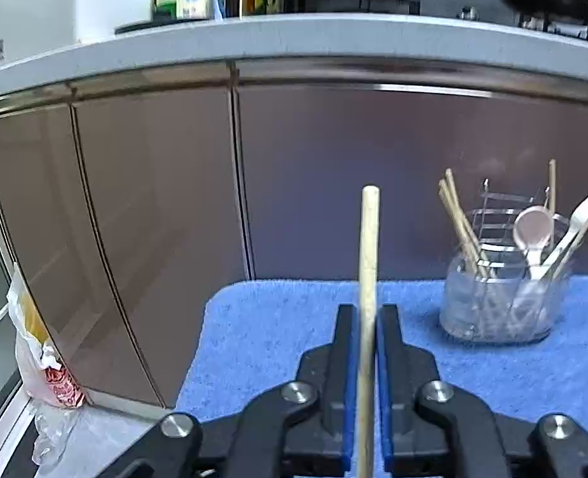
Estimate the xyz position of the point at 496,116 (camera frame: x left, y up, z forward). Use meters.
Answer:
(-0.227, 0.140, 0.384)

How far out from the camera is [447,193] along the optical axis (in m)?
0.35

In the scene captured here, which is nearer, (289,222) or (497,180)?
(497,180)

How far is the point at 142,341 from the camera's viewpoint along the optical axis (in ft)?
2.17

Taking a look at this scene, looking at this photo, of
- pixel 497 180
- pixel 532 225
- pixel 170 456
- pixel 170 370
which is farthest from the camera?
pixel 170 370

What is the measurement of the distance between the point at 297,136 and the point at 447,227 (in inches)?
8.57

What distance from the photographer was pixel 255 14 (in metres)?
0.70

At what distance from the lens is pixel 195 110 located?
17.40 inches

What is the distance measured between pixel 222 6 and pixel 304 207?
42.0 centimetres

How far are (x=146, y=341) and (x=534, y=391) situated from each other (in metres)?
0.61

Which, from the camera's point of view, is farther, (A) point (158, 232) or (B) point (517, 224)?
(A) point (158, 232)

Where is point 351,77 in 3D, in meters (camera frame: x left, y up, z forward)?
(-0.058, 0.175, 0.394)

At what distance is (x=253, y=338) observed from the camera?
434 mm

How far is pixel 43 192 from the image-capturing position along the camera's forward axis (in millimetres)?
543

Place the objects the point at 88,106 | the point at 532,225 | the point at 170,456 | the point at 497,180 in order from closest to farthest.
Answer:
the point at 170,456, the point at 532,225, the point at 497,180, the point at 88,106

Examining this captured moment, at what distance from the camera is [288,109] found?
0.42 meters

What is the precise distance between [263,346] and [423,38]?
0.38m

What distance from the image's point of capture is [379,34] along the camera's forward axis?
0.36m

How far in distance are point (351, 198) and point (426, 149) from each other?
10.7 cm

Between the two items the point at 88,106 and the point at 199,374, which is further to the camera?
the point at 88,106

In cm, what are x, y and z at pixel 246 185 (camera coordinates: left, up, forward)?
(5.9, 6.5, 48.0)

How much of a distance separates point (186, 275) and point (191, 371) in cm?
19.8

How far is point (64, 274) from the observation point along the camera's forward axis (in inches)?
24.41
